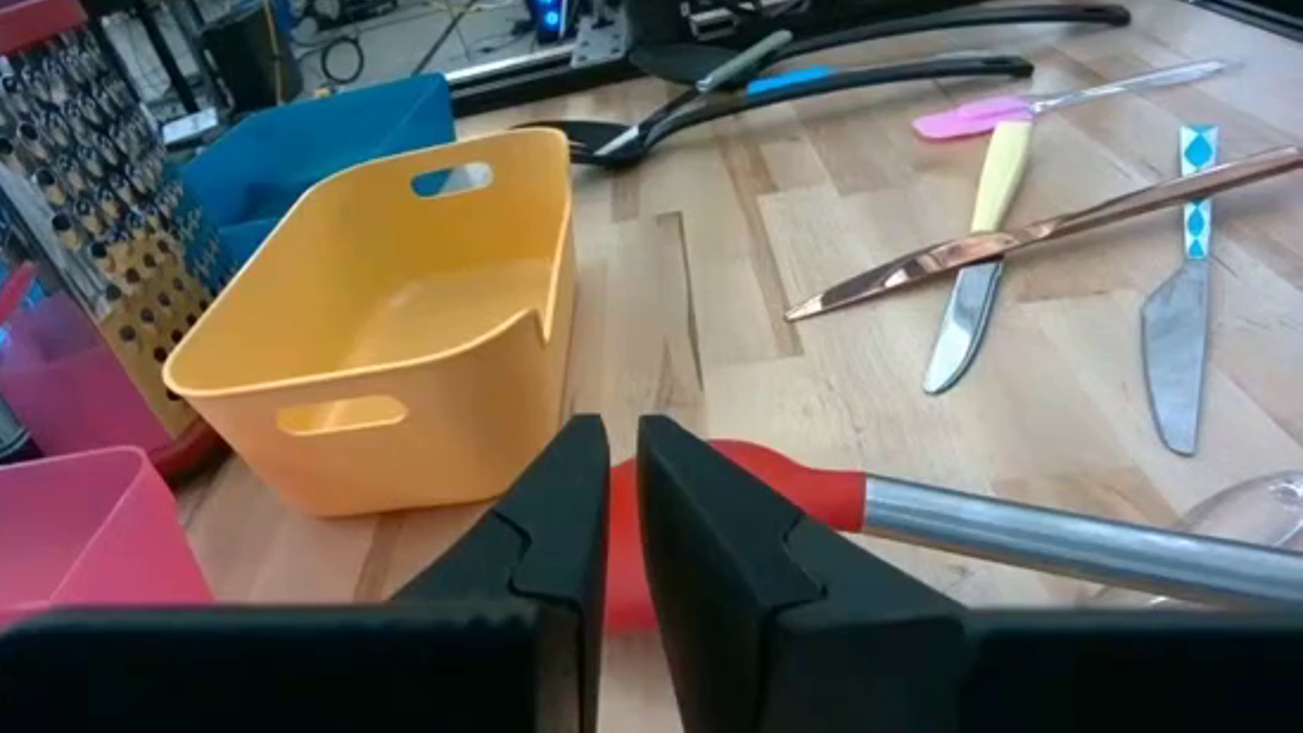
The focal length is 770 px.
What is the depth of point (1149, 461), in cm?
24.9
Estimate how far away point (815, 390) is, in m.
0.315
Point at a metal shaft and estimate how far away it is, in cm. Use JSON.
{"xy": [1147, 558], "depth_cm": 18.2}
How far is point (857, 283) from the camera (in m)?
0.351
